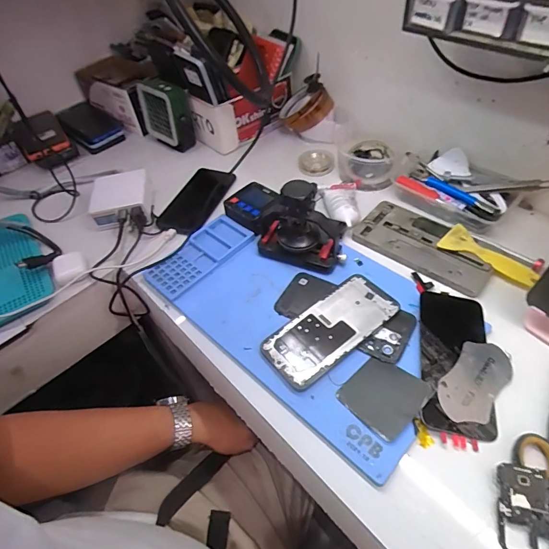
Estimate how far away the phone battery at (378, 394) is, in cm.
38.7
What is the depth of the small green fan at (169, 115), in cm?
73.0
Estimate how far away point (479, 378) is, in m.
0.391
